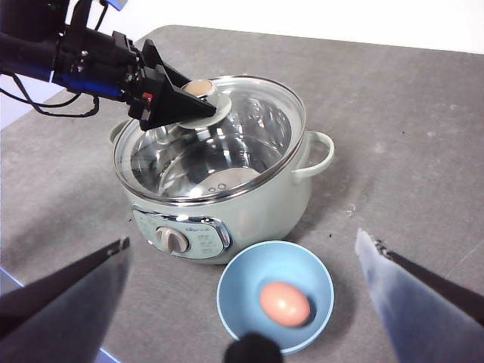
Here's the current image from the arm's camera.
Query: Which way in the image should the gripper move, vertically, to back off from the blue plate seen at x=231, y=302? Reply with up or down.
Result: up
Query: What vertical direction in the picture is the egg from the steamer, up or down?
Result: down
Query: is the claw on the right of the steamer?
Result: no
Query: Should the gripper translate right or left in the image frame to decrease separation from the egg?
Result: right
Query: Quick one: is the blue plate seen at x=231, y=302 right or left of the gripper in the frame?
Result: left
